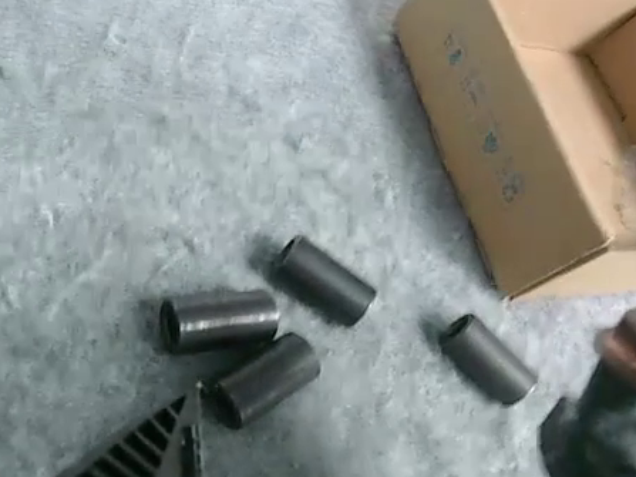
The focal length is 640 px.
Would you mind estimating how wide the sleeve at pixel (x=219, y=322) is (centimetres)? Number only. 1.7
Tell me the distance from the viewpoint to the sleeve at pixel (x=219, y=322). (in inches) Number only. 7.7
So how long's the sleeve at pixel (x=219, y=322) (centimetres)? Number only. 3.7
